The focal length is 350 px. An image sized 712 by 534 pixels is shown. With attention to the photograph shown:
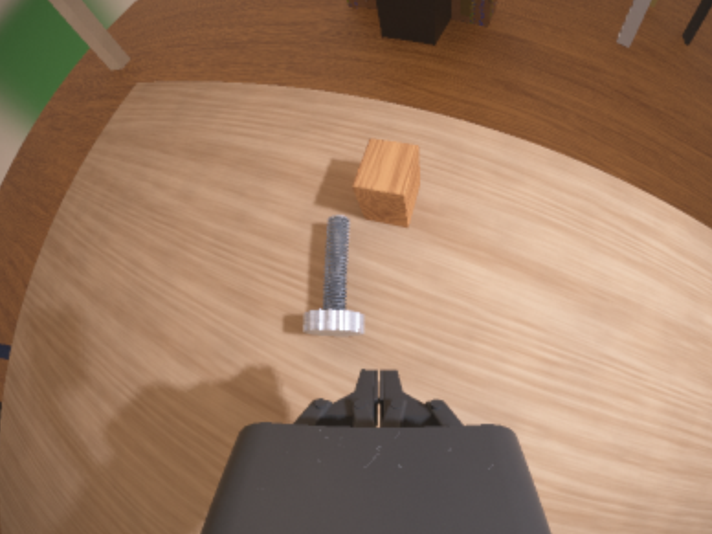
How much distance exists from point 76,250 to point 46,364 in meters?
0.177

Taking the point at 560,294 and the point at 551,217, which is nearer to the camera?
the point at 560,294

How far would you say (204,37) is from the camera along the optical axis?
1969 millimetres

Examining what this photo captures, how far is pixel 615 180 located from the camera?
0.282 meters

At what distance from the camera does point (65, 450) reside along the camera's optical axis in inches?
12.39

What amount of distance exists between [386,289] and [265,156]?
0.672 ft

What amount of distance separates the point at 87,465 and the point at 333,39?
6.650ft

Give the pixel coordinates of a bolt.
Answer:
(334,287)

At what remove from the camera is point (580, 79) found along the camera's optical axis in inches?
50.72

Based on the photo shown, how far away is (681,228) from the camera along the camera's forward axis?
25.0cm

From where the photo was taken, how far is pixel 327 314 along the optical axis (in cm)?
24.9

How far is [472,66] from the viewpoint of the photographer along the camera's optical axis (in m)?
1.406

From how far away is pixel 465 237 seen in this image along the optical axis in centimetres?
29.5

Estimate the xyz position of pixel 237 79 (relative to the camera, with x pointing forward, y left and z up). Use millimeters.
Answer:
(1682, 680, 1048)

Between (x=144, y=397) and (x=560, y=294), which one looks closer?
(x=560, y=294)

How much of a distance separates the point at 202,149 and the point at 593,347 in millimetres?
479

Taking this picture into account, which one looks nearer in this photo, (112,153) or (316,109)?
(316,109)

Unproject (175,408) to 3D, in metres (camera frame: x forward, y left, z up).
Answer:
(0.300, 0.187, -0.139)

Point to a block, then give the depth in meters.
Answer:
(388, 182), 0.256 meters
